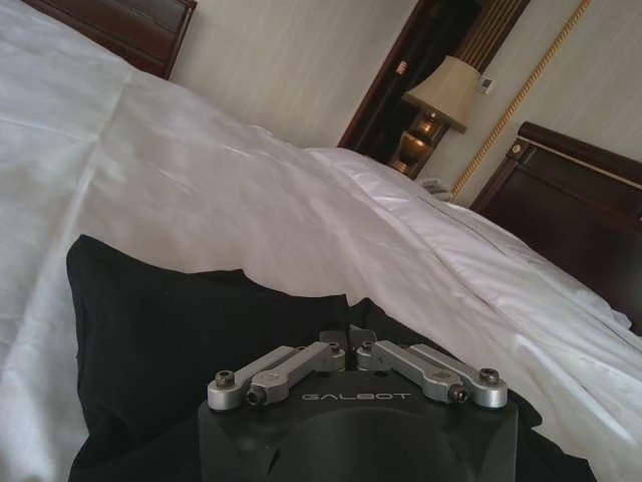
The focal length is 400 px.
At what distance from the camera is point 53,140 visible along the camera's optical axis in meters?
0.444

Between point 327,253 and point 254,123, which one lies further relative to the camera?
point 254,123

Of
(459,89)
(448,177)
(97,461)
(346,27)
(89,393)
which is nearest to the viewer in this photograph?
(97,461)

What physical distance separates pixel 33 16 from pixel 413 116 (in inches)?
115.45

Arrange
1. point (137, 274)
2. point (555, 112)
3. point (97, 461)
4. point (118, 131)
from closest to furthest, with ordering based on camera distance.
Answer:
point (97, 461) → point (137, 274) → point (118, 131) → point (555, 112)

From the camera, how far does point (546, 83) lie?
205.8cm

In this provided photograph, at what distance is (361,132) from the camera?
11.538 feet

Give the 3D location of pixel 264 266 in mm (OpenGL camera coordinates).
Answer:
(-68, -22, -460)

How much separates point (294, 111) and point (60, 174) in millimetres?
3116

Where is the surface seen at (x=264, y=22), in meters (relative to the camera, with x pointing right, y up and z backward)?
(-0.432, 1.655, -2.901)

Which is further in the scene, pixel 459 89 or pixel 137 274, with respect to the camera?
pixel 459 89

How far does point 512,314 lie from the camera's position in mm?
818

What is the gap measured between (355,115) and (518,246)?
7.354ft

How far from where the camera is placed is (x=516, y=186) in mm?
2014

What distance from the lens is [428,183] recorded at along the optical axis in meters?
2.236

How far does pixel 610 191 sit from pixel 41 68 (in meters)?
1.953

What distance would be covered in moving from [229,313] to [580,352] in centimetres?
69.5

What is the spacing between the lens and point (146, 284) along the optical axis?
0.966 feet

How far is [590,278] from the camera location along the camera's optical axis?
64.83 inches

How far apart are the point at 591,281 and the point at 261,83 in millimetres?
2604

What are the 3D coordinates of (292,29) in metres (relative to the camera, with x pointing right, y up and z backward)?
(-0.232, 1.654, -2.995)

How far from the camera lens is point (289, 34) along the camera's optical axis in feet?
9.861

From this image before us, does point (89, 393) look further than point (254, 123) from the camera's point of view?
No
